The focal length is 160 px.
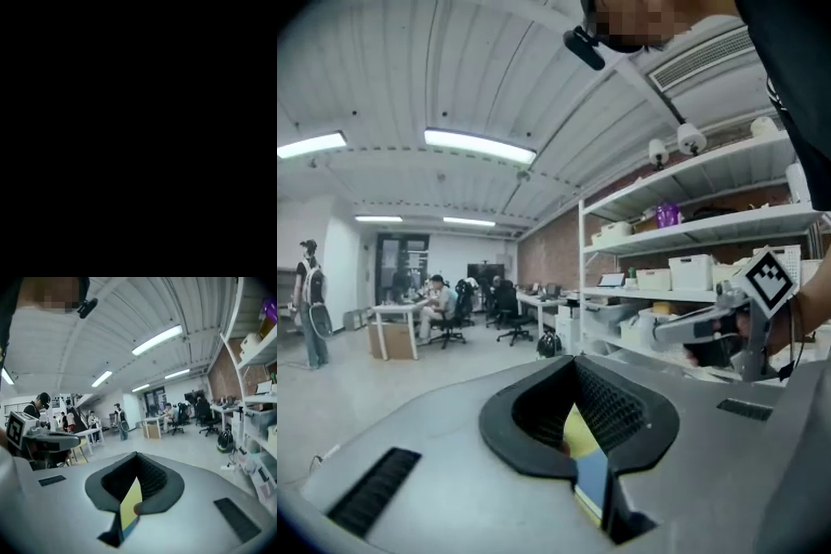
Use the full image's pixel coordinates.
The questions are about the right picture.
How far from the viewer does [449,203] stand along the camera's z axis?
2848mm

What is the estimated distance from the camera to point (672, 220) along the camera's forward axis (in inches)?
37.88

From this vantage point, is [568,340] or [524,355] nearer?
[568,340]

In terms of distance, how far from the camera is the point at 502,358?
2559 millimetres

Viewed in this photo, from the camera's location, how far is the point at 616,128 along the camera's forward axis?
1488 millimetres

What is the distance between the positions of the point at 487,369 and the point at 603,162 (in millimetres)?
3608

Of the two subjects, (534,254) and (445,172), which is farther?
(534,254)

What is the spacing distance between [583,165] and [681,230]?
202.7cm

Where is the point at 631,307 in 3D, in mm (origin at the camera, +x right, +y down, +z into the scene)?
(763, 311, 1506)

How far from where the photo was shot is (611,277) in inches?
68.95

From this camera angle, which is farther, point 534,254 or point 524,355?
point 534,254

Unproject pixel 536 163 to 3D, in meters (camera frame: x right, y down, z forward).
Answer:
(-0.278, -1.685, 2.162)

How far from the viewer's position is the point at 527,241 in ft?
15.278

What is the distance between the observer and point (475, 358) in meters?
2.518

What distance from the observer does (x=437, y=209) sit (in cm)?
296.2

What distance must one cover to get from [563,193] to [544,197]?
43.2cm

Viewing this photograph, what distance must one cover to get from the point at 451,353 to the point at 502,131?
3514mm
